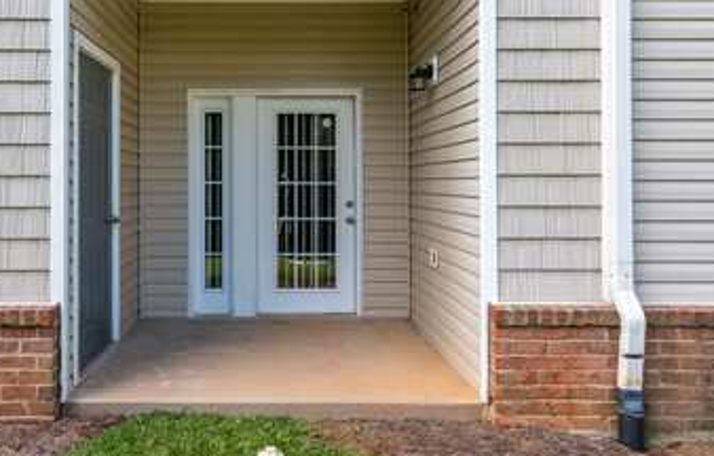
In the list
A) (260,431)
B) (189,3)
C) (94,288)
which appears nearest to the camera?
(260,431)

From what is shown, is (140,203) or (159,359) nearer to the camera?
(159,359)

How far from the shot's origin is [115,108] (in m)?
5.23

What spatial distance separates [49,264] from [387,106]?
3.49m

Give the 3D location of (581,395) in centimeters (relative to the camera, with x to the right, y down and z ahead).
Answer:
(117, 89, 406)

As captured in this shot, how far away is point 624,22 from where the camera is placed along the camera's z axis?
13.2ft

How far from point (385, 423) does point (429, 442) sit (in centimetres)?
30

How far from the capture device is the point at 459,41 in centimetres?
455

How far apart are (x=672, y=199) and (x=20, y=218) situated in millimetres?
3568

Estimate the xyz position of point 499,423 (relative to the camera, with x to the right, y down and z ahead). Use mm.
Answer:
(739, 1044, 4007)

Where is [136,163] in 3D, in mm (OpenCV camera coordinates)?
(-1934, -564, 5958)

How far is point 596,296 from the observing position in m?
4.09

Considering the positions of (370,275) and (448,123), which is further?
(370,275)

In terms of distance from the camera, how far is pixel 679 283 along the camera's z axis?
417cm

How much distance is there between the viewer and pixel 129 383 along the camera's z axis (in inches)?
164

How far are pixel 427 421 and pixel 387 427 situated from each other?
248 millimetres

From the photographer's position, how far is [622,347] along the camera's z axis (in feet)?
13.1

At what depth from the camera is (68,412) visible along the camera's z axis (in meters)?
3.79

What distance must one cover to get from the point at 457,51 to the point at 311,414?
2.42m

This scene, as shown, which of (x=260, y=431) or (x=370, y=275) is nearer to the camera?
(x=260, y=431)

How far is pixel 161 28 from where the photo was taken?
19.8ft

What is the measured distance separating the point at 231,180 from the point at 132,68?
1.32 meters

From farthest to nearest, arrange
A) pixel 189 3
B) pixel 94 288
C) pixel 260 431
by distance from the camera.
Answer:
pixel 189 3
pixel 94 288
pixel 260 431
